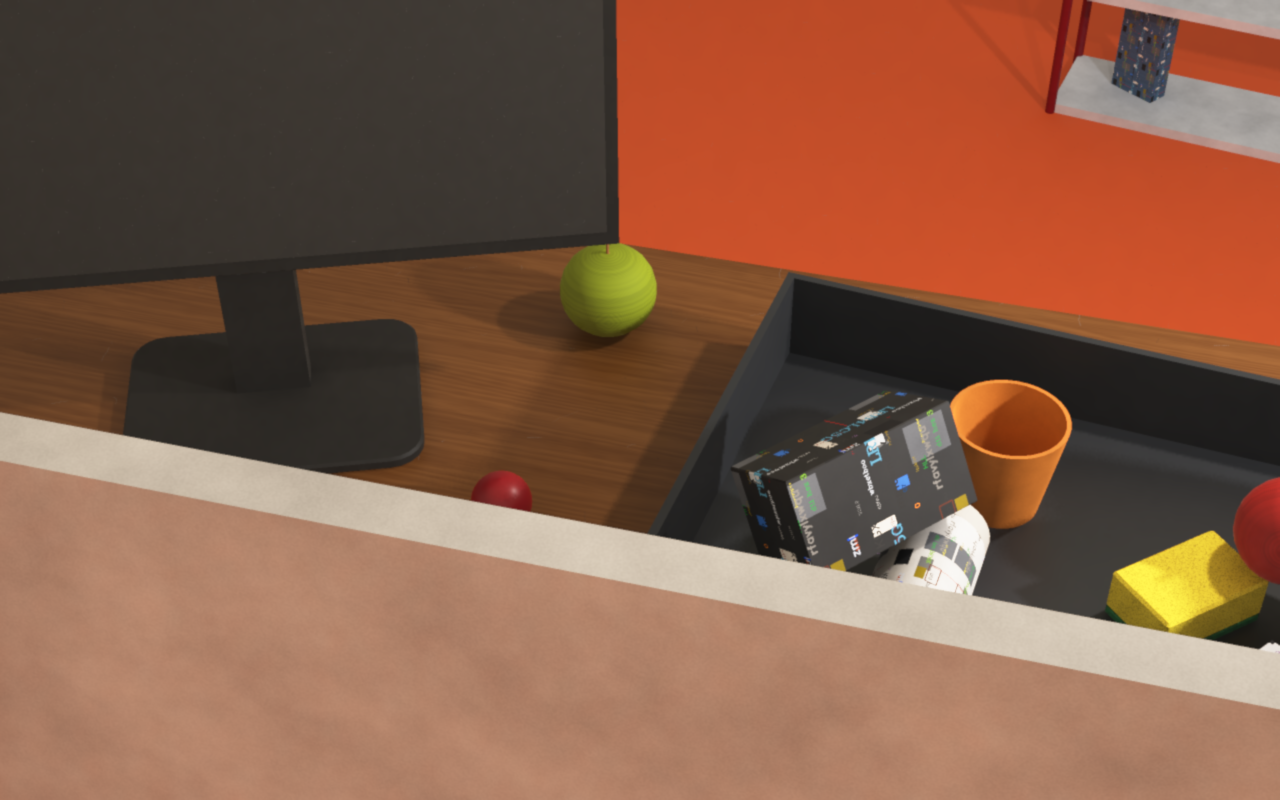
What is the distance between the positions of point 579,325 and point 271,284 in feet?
0.802

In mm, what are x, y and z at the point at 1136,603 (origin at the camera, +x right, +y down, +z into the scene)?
(320, 131, 1188)

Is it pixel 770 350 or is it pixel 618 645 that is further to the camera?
pixel 770 350

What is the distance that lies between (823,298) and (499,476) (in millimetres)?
295

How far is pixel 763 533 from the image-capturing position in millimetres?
1174

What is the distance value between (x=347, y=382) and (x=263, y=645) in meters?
0.833

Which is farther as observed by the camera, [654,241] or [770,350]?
[654,241]

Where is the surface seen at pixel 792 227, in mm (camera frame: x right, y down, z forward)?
(242, -273, 2917)

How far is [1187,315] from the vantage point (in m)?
2.740

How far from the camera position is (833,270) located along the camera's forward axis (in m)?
2.829

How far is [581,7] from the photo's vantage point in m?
1.209

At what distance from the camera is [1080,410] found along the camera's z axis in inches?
53.86

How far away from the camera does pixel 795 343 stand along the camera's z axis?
1428mm

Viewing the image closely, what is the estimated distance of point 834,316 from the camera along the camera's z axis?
1.398m

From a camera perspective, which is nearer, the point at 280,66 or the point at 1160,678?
the point at 1160,678

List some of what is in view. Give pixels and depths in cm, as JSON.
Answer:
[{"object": "box", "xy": [856, 482], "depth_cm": 113.8}, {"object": "cup", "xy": [1010, 432], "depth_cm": 130.6}]

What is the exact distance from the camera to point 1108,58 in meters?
3.320

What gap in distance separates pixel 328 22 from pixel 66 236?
0.246 m
